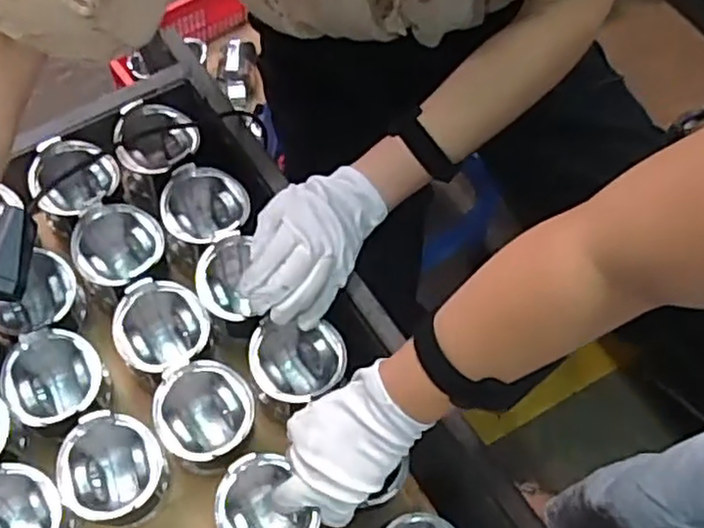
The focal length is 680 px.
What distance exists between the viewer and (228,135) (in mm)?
684

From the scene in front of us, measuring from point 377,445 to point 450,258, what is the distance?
35.26 inches

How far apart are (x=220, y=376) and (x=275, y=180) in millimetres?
218

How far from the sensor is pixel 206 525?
0.586 m

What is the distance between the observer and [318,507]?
509mm

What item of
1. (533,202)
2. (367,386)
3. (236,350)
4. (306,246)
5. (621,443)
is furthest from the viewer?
(621,443)

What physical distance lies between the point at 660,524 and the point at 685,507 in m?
0.044

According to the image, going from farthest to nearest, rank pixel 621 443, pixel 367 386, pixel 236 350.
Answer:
pixel 621 443
pixel 236 350
pixel 367 386

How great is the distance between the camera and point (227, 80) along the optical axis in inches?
59.90

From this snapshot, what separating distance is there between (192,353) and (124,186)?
22.0 cm

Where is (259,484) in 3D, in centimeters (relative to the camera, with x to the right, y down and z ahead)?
(-8.0, 19.1, 57.5)

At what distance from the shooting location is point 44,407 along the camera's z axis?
56.0 centimetres

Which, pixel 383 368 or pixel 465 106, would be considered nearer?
pixel 383 368

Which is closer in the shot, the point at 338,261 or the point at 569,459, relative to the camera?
the point at 338,261

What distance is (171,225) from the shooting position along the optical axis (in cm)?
62.4

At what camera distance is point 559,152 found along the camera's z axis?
2.871 feet

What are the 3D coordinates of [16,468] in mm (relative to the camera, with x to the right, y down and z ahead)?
(-264, 161, 508)

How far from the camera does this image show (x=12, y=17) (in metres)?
0.484

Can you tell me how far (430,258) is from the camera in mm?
1351

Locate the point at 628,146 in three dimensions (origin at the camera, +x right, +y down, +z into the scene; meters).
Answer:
(0.334, -0.140, 0.883)

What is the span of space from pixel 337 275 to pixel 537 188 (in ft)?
1.292

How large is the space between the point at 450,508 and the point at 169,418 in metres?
0.268

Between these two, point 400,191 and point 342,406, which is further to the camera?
point 400,191
